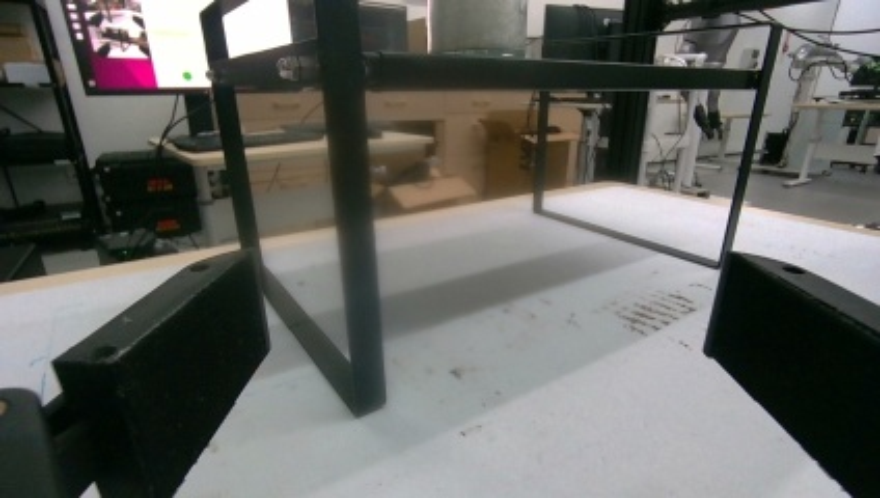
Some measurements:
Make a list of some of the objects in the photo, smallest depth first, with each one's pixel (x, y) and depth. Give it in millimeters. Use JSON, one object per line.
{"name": "black metal frame rack", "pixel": [335, 63], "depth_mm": 147}
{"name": "white desk", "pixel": [528, 355], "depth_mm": 244}
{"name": "black storage case", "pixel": [42, 146], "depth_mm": 2221}
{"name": "black metal frame rack", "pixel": [90, 225], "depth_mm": 2362}
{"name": "black storage case", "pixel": [140, 187], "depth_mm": 2371}
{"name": "white desk", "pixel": [590, 142], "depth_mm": 2623}
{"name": "white desk", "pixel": [818, 146], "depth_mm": 3785}

